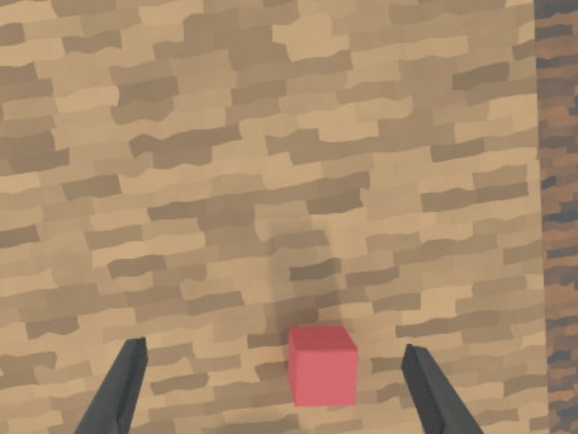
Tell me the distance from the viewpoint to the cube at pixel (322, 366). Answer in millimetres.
roughly 266 mm
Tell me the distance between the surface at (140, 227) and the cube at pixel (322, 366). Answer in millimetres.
roughly 136 mm
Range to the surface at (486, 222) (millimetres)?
roughly 303 mm
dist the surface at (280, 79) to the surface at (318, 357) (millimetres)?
roughly 163 mm
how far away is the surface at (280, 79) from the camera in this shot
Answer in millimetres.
roughly 272 mm
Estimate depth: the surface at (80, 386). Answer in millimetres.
roughly 286 mm
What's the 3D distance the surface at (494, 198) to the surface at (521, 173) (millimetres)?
roughly 22 mm
